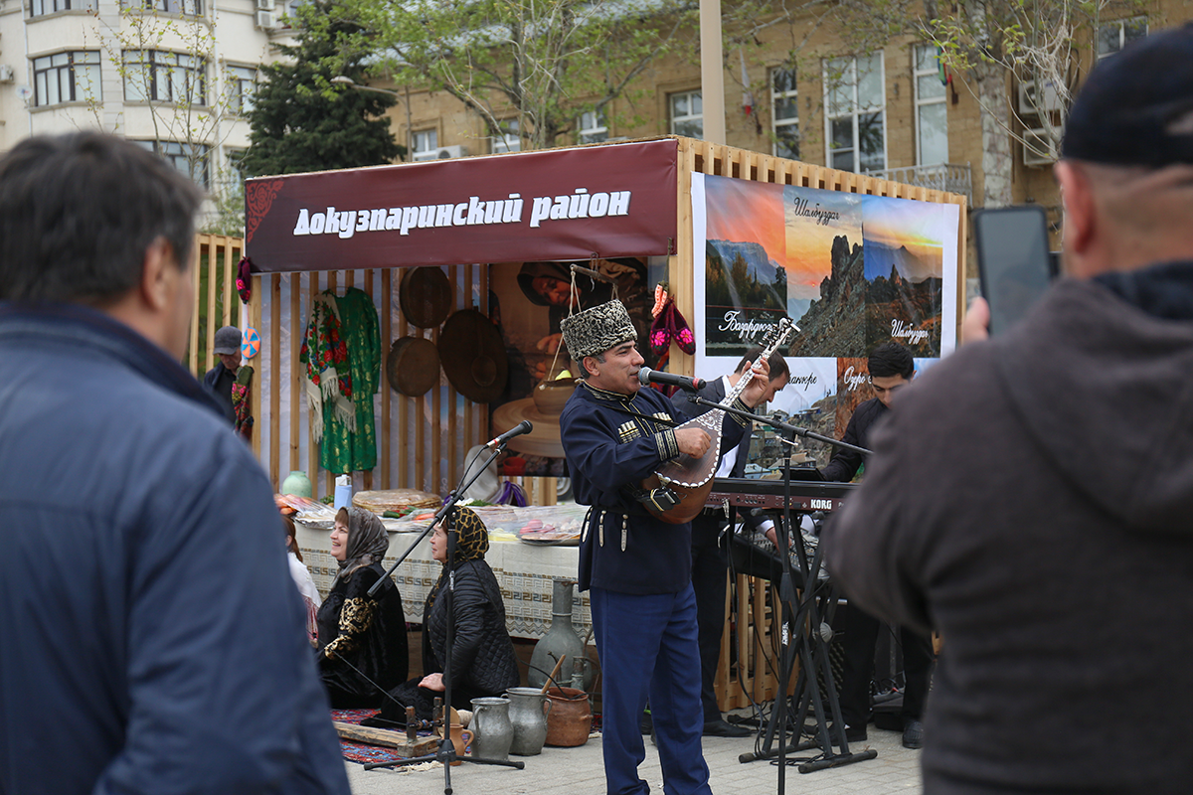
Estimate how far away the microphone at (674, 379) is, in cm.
482.0
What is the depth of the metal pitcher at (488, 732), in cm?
619.9
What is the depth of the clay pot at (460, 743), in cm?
628.5
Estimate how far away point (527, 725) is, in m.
6.402
